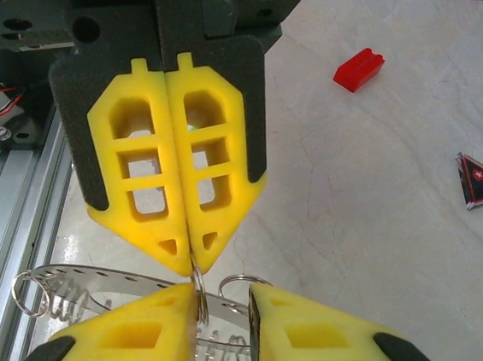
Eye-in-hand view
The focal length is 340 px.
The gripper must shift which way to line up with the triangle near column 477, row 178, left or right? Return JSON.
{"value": "right"}

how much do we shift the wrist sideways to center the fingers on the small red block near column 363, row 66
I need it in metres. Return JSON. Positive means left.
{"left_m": -0.175}

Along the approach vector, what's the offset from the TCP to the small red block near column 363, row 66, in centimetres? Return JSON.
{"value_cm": 35.9}

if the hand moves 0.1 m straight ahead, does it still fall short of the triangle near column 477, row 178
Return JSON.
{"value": true}

